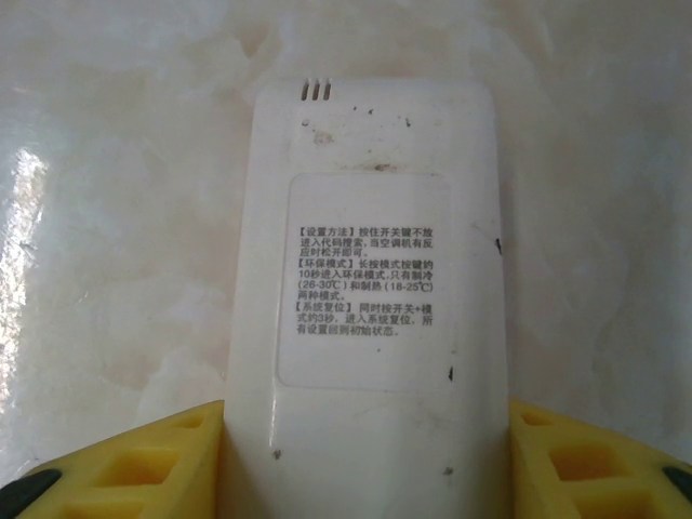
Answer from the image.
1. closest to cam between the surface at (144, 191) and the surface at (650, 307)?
the surface at (144, 191)
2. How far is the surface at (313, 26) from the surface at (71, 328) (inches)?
5 inches
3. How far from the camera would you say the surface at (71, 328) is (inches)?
5 inches
